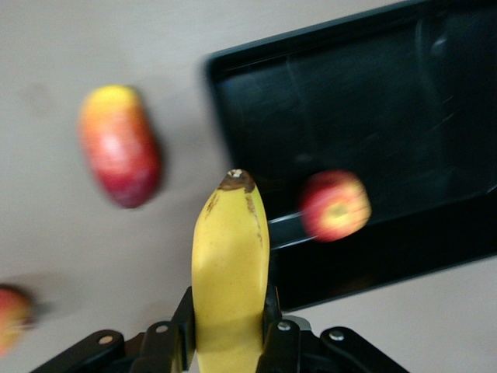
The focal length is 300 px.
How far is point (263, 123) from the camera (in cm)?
33.0
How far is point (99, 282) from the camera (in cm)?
38.2
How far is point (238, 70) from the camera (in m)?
0.310
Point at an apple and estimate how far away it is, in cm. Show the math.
Position in the image: (334, 203)
Edge pixels: (322, 171), (344, 236)
Span in the image = sqrt((344 - 322)**2 + (236 - 171)**2) = 69 px
Physical span ~ 7.5 cm
Distance = focal length * physical span / span in the image = 300 * 7.5 / 69 = 32.6 cm
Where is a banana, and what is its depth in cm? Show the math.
Position in the image: (230, 254)
Edge pixels: (192, 271), (268, 271)
Span in the image = 268 - 192 = 76 px
Physical span ~ 3.5 cm
Distance = focal length * physical span / span in the image = 300 * 3.5 / 76 = 13.8 cm
